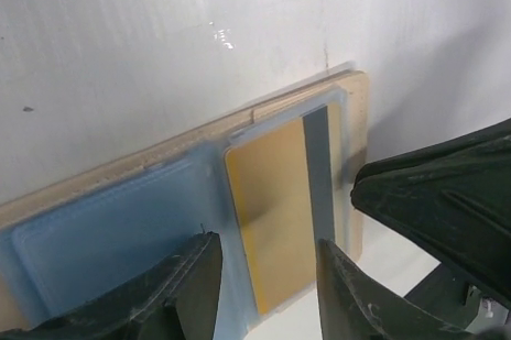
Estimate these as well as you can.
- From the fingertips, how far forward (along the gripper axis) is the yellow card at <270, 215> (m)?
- 0.024 meters
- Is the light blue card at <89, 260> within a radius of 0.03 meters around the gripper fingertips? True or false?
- False
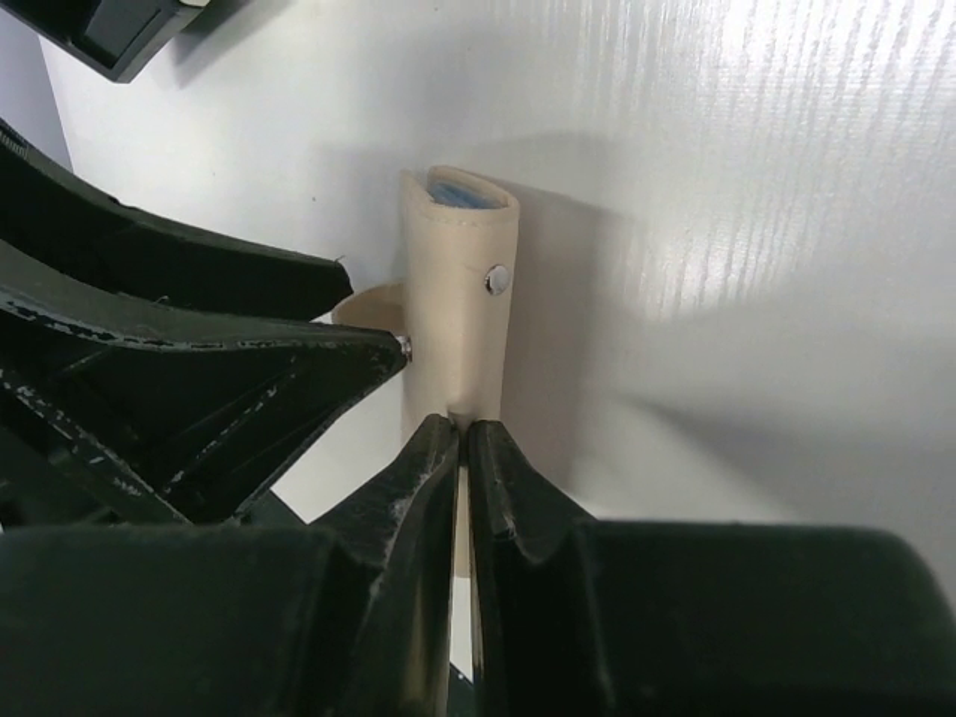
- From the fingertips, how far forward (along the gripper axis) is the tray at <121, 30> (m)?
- 0.194 meters
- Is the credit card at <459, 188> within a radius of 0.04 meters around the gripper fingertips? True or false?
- False
